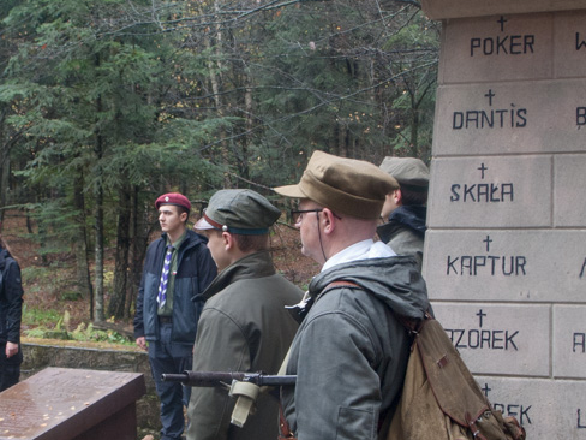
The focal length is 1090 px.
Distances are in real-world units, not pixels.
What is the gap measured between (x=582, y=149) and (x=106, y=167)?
13245 millimetres

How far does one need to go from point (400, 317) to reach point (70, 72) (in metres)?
14.2

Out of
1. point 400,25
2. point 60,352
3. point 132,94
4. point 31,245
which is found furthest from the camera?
point 31,245

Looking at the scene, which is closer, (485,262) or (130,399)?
(485,262)

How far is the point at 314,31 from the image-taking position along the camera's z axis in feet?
60.1

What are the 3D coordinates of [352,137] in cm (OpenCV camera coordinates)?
(119, -165, 2211)

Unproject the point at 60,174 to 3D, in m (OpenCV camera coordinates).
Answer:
(-3.67, -0.71, 17.04)

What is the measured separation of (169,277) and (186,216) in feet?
1.57

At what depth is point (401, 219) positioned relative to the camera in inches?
207

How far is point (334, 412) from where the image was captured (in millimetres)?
2715

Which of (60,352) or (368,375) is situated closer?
(368,375)

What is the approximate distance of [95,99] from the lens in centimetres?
1626

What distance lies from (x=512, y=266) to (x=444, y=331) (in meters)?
0.35

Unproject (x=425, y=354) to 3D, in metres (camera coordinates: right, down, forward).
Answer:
(0.35, 0.36, 2.89)

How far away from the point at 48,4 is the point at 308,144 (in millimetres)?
6034

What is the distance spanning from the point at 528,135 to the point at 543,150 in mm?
70

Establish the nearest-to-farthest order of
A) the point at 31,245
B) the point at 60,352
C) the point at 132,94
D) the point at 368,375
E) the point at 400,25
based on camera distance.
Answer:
the point at 368,375
the point at 60,352
the point at 400,25
the point at 132,94
the point at 31,245

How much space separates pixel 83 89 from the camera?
53.3ft

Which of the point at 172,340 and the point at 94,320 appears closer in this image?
the point at 172,340

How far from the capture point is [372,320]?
2.81 metres

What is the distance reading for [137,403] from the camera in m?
9.33

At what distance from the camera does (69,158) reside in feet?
58.1

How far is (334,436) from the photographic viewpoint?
2706mm
